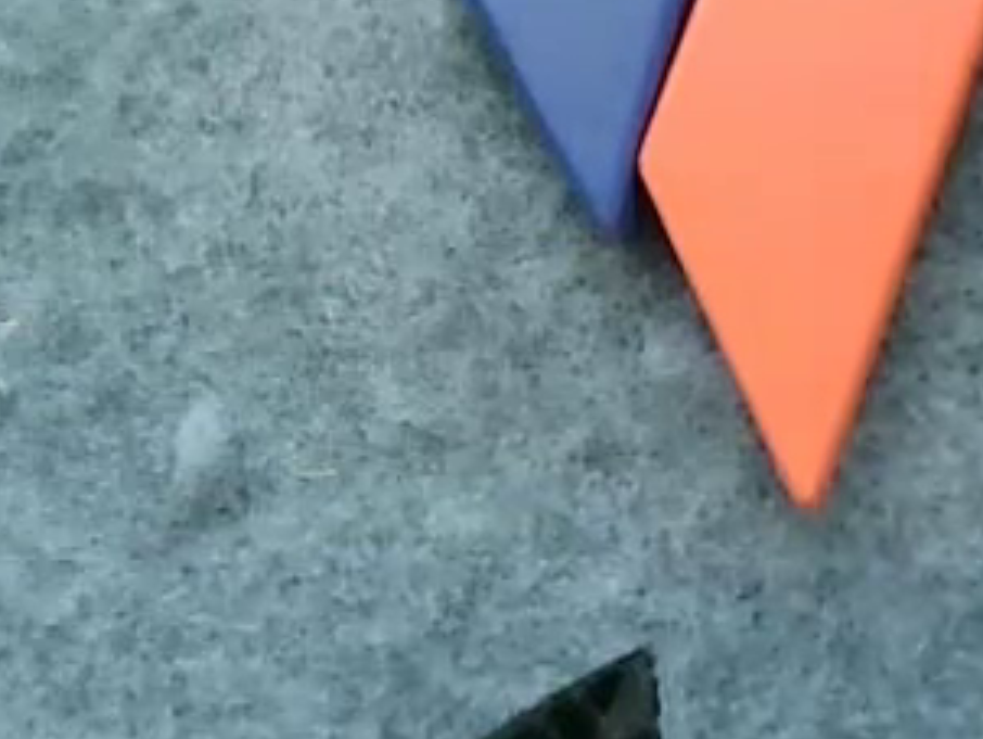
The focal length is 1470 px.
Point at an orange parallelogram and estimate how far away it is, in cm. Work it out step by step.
Position in the image: (821, 76)
Opposite edges: (677, 48), (950, 146)
Apparent size = √((950 - 677)² + (146 - 48)²) = 290 px
True size ≈ 2.5 cm
Distance from the camera = focal length · true size / apparent size = 1470 · 2.5 / 290 = 12.7 cm
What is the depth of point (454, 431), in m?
0.137
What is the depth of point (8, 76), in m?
0.148
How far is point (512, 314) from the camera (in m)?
0.137
